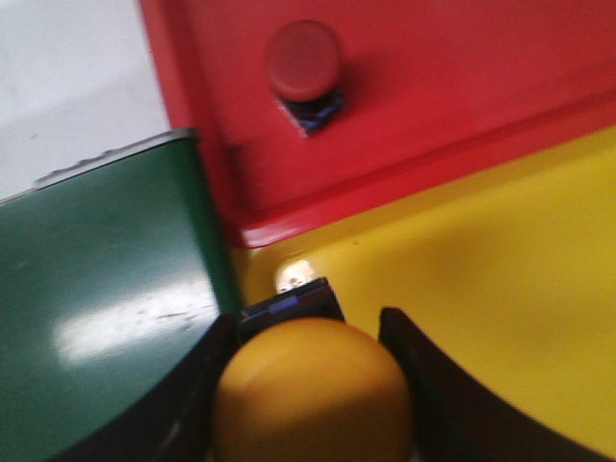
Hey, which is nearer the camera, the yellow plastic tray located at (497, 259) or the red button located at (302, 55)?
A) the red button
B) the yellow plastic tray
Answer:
A) the red button
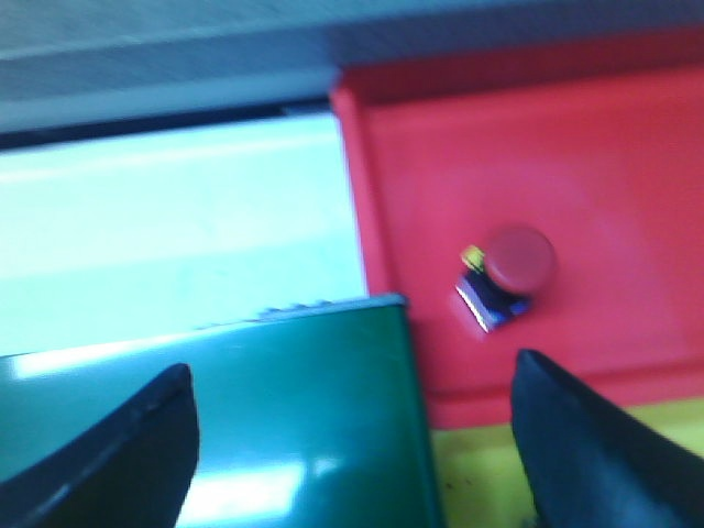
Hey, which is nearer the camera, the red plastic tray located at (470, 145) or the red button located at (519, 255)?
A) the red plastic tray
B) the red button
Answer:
B) the red button
